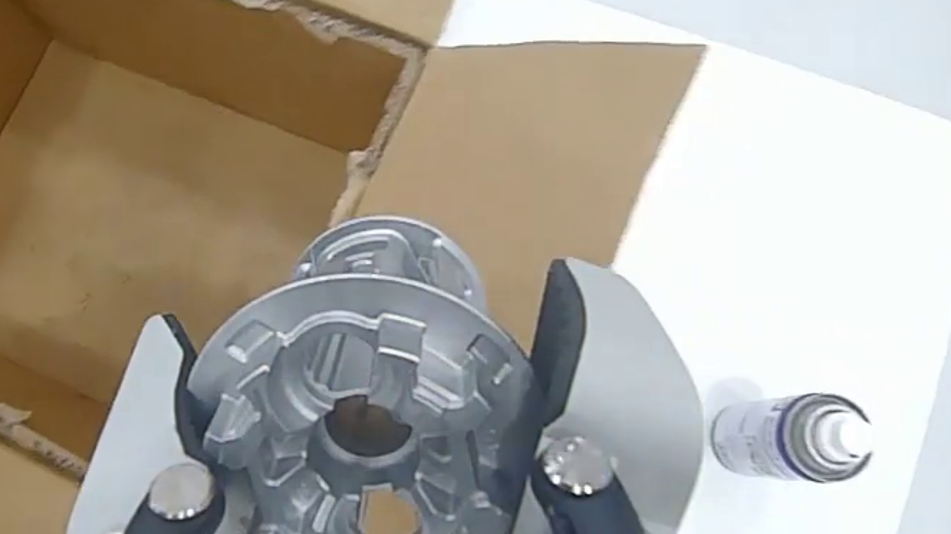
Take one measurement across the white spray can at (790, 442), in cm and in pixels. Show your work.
Real size: about 4.2 cm
Edges: (790, 396), (790, 480)
Size in pixels = 480 - 396 = 84 px
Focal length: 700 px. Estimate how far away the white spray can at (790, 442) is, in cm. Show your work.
Depth = focal length * real size / size in pixels = 700 * 4.2 / 84 = 35.0 cm
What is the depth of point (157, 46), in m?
0.423
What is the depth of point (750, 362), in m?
0.428
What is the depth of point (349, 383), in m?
0.104
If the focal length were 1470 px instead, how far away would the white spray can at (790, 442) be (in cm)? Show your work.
Depth = focal length * real size / size in pixels = 1470 * 4.2 / 84 = 73.5 cm
